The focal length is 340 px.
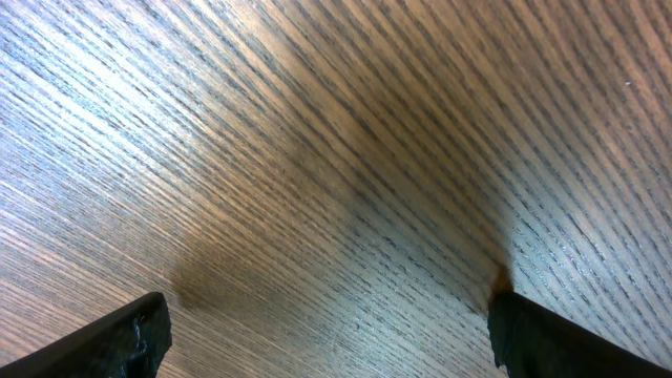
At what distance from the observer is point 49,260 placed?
9.8cm

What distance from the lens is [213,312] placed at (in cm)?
10.5

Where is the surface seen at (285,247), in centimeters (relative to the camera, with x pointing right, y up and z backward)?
(-1.4, -1.5, -9.2)

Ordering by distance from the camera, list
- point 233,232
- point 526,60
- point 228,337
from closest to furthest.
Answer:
point 526,60 < point 233,232 < point 228,337

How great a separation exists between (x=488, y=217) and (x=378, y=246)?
29 millimetres

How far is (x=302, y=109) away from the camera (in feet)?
0.244

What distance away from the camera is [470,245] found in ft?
0.293

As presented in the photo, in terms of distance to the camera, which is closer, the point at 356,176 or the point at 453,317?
the point at 356,176

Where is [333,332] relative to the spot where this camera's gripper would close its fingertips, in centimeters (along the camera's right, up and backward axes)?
(0.0, -1.1, -1.2)

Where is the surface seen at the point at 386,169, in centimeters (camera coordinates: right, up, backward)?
(1.2, 0.5, -8.0)

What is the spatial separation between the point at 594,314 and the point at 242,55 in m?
0.118

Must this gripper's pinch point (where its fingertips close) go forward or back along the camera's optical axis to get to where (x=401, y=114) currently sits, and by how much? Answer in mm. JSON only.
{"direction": "back", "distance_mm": 21}

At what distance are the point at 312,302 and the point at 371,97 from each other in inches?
2.46

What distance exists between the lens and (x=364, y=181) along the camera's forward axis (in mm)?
82

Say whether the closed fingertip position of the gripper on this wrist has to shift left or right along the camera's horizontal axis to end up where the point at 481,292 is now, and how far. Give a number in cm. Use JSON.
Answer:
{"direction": "right", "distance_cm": 4.2}

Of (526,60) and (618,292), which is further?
(618,292)

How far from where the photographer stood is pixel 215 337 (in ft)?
0.364

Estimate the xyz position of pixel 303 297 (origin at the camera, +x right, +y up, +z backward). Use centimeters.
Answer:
(-1.0, -3.2, -10.1)

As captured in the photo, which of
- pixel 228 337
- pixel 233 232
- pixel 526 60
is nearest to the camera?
pixel 526 60

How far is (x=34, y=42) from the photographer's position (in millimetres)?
70

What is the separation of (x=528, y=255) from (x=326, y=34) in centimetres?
7.5

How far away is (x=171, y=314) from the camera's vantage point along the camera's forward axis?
0.107 m

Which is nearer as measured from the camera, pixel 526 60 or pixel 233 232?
pixel 526 60

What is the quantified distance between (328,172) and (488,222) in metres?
0.042

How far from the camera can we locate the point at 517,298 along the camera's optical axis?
3.56 inches

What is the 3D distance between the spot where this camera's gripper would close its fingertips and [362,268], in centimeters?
1.5

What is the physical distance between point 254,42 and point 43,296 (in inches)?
4.13
